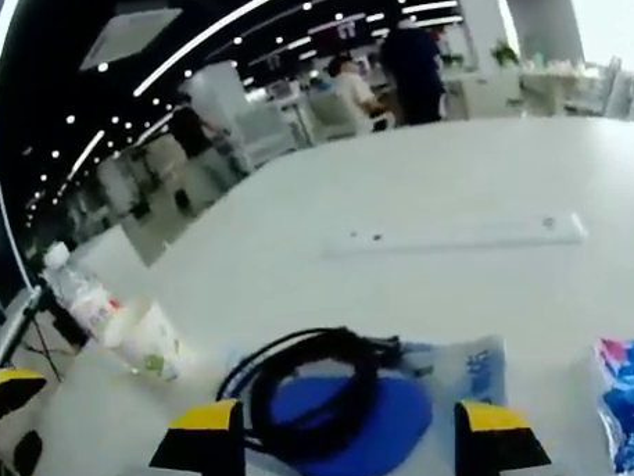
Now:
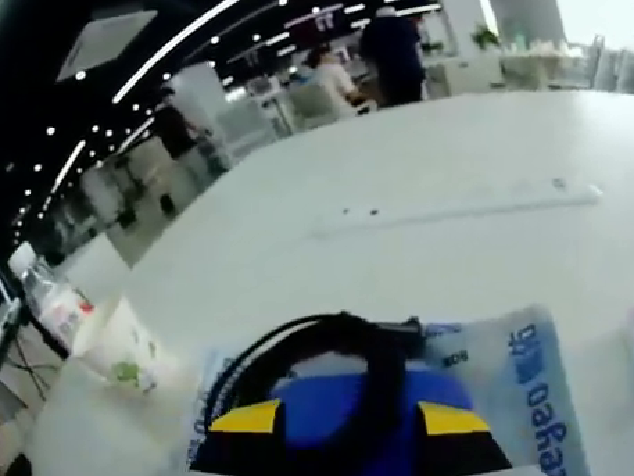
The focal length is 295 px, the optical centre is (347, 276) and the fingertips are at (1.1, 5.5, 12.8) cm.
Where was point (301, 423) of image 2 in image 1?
[292, 414]
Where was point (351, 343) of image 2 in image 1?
[347, 352]
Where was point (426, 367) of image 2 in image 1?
[401, 376]
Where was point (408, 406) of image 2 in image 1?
[384, 405]
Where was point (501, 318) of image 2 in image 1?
[466, 342]
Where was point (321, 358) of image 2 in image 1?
[320, 363]
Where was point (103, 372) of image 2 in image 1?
[133, 362]
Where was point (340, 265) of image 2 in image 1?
[345, 284]
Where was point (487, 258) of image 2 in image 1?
[468, 289]
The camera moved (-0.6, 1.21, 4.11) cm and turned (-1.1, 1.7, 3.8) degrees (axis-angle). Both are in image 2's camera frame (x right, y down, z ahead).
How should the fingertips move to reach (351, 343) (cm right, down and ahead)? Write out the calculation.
Same point in image 1: (347, 352)
Lens distortion: small
Corrected for the turn = (347, 352) rotated by (1.1, -1.7, -3.8) degrees = (343, 346)
Disparity in x = 343 - 351 = -8 px, too small to triangulate
Depth by eye: about 16.0 cm
Right of the camera = (x - centre x) * depth / focal length = (351 - 347) * 16.0 / 295 = 0.2 cm
Down from the camera = (y - centre y) * depth / focal length = (343 - 276) * 16.0 / 295 = 3.6 cm
From the fingertips = (right, down, depth) - fingertips = (0.2, 3.6, 16.0) - (1.1, 5.5, 12.8) = (-0.9, -1.9, 3.2) cm
Between the fingers? no
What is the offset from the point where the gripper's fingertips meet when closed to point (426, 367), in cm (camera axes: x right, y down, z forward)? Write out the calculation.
Same point in image 1: (401, 376)
Lens distortion: small
Corrected for the turn = (401, 376) rotated by (1.1, -1.7, -3.8) degrees = (398, 366)
Disparity in x = 398 - 426 = -28 px
Pixels from centre = 398 - 347 = 51 px
Depth = (focal length * move right - pixels from centre * move ahead) / disparity = (295 * (-0.6) - 51 * 4.11) / (-28) = (-177 - 209.61) / (-28) = -386.61 / (-28) = 13.8 cm
Right of the camera: about 3.9 cm
Down from the camera: about 4.5 cm
From the fingertips = (right, down, depth) - fingertips = (3.9, 4.5, 13.8) - (1.1, 5.5, 12.8) = (2.8, -1.0, 1.0) cm
Between the fingers? maybe
